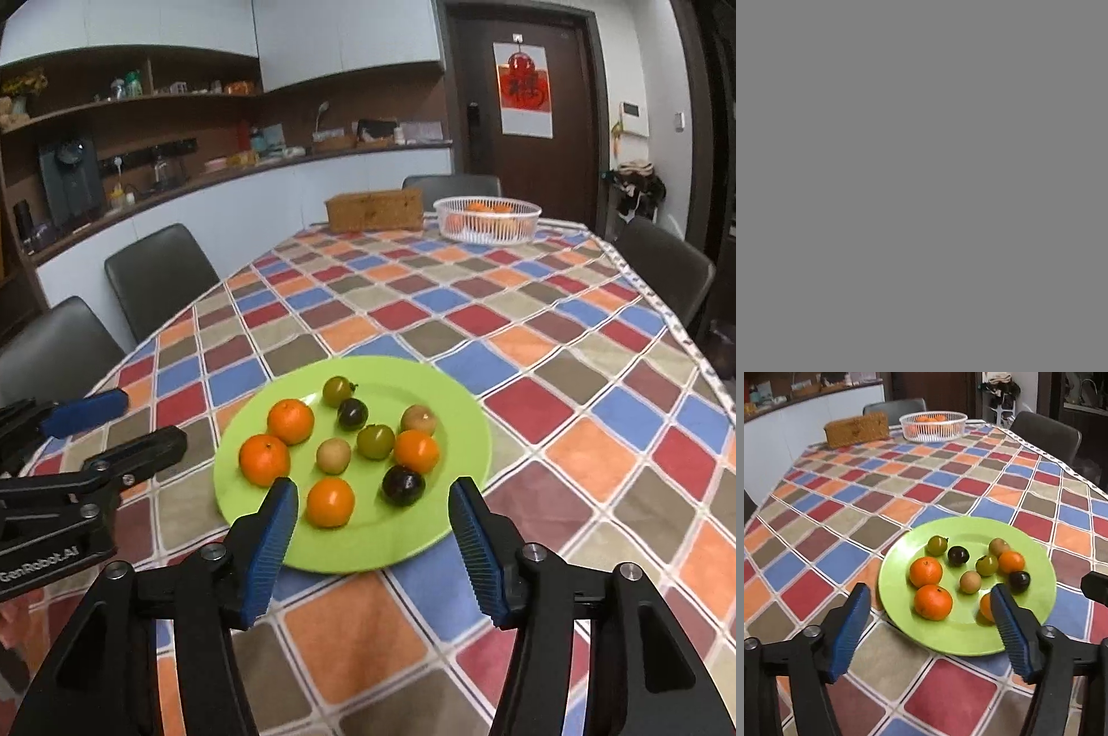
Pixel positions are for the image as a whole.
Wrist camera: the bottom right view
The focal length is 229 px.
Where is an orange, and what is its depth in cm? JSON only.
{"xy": [933, 602], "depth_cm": 22.3}
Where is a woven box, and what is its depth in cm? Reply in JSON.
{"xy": [857, 428], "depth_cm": 79.8}
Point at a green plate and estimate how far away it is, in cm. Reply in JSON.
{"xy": [1041, 573], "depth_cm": 26.5}
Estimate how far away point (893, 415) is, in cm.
112.4
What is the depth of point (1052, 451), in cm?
65.1
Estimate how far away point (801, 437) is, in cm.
161.1
